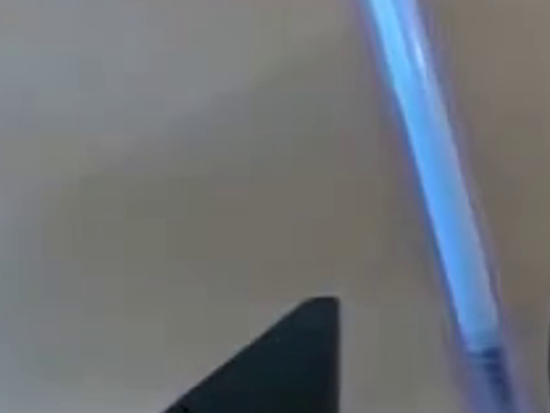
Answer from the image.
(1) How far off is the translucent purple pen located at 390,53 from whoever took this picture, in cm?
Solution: 11.3
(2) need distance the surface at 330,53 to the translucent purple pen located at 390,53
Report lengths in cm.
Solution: 0.8
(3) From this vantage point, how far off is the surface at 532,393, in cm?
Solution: 12.1
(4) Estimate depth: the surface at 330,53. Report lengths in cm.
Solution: 11.4
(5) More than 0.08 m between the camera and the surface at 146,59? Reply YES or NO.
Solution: YES
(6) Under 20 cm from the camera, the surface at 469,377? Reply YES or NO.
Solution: YES
